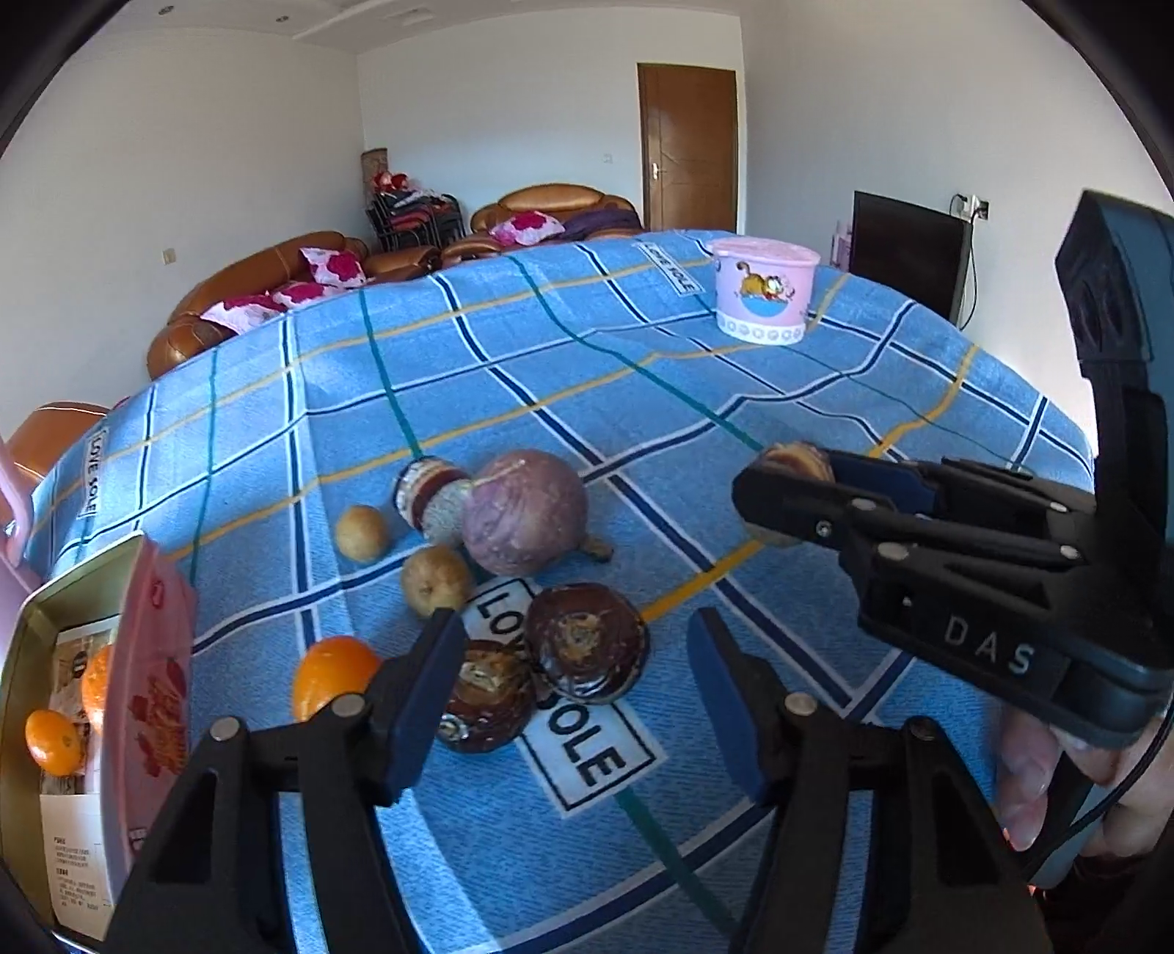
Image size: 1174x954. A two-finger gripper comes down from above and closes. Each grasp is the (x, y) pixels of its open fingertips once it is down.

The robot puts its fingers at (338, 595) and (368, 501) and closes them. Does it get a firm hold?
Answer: Yes

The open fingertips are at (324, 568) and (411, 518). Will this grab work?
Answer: No

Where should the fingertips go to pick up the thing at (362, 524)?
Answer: [[357, 591], [380, 501]]

